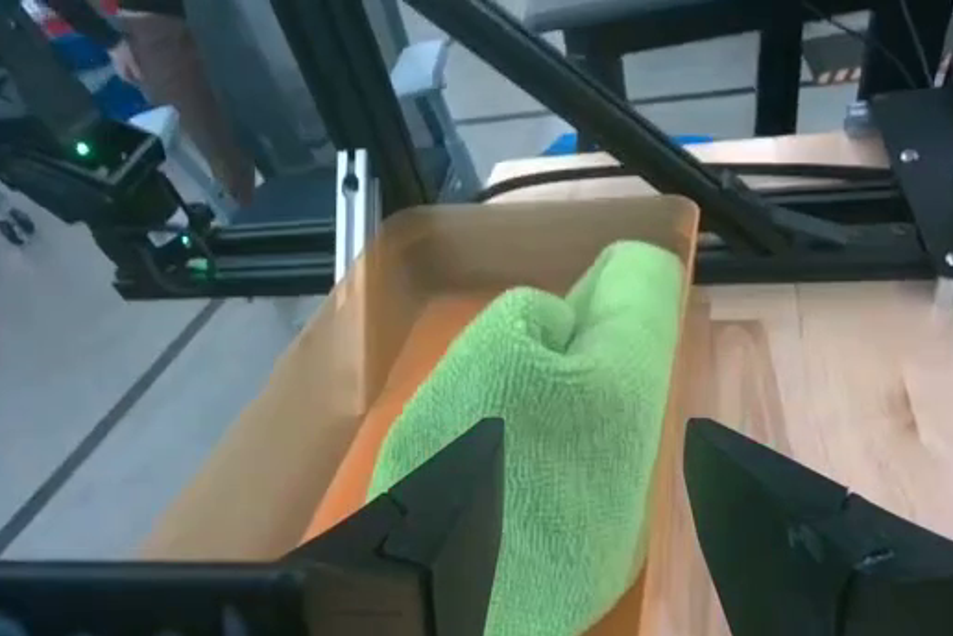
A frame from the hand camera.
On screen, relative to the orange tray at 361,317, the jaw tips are lower.
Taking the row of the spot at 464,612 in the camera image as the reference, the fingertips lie above it.
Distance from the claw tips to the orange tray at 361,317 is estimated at 25.7cm.
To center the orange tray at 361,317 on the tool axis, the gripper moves 11.1cm left and 5.4cm down.
